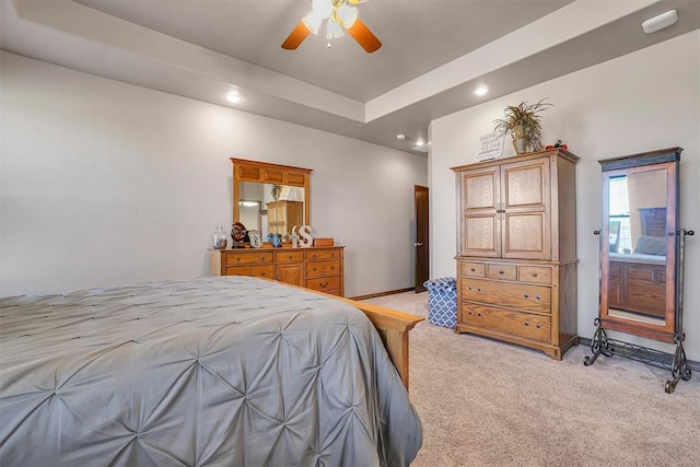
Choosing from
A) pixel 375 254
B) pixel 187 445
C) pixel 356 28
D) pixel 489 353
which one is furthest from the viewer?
pixel 375 254

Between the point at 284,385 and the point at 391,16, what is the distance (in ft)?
10.2

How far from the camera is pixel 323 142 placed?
5.10 meters

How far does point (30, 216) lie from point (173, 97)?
1856 mm

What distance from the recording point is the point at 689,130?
271 cm

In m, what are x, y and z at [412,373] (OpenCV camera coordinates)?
(0.51, 1.14, 2.59)

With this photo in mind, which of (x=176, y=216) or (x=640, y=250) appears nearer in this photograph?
(x=640, y=250)

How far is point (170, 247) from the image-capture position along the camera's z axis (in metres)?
3.68

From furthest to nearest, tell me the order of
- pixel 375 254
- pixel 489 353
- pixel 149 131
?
1. pixel 375 254
2. pixel 149 131
3. pixel 489 353

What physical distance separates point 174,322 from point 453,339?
2.95 meters

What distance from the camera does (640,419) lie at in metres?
1.94

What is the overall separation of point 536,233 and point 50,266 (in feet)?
15.4

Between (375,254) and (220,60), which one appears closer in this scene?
(220,60)

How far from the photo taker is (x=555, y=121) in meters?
3.49

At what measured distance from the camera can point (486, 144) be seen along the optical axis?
358 centimetres

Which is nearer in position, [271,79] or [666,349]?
[666,349]

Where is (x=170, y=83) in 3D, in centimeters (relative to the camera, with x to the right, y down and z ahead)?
(-197, -164, 346)

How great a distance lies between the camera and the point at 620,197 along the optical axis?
2.84 m

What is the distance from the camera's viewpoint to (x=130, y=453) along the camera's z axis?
2.97ft

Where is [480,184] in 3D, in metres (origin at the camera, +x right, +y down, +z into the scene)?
(1.46, -0.55, 3.53)

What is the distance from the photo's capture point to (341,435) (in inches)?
50.1

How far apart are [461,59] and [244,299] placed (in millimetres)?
3432

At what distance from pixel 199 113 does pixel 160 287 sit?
8.57 feet
